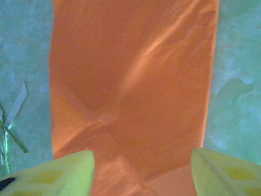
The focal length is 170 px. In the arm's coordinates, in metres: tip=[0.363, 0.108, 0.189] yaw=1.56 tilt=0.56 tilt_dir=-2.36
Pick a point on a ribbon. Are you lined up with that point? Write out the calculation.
Ribbon: at (18, 100)
Spot straight below the gripper: (191, 107)
Gap right in the image: about -0.387 m
Gap up in the image: about 0.003 m
Image right, in the arm's axes = (cos(yaw), sin(yaw)) = (cos(1.56), sin(1.56)) = (0.011, 1.000)
Image up, in the arm's axes = (-sin(yaw), cos(yaw)) = (-1.000, 0.011)
Move = gap right * image right + gap up * image up = -0.387 * (0.011, 1.000) + 0.003 * (-1.000, 0.011) = (-0.007, -0.387) m
Goal = tip + move = (0.363, 0.108) + (-0.007, -0.387) = (0.356, -0.279) m
Length of the move = sqrt((-0.007)^2 + (-0.387)^2) = 0.387 m
Lined up (within 0.02 m)? 0.387 >= 0.02, so no
